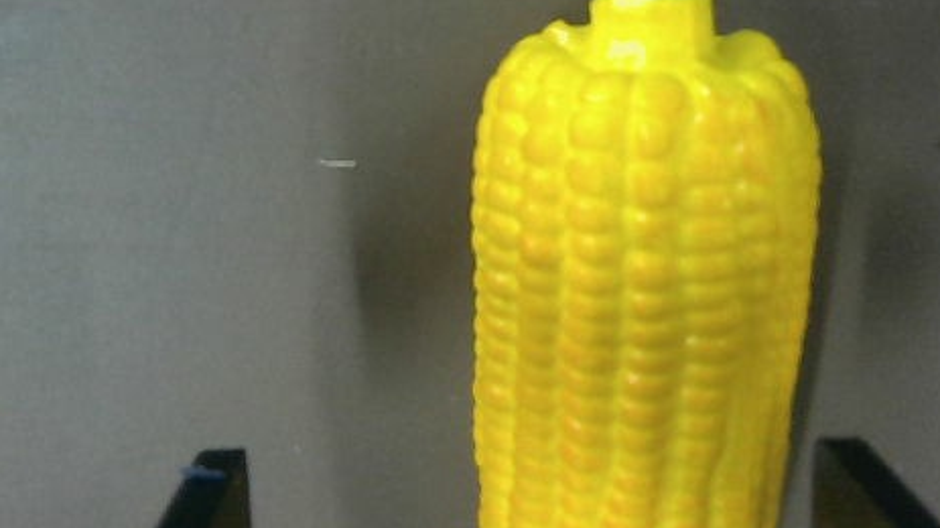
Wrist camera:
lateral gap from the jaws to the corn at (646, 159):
right by 0.5 inches
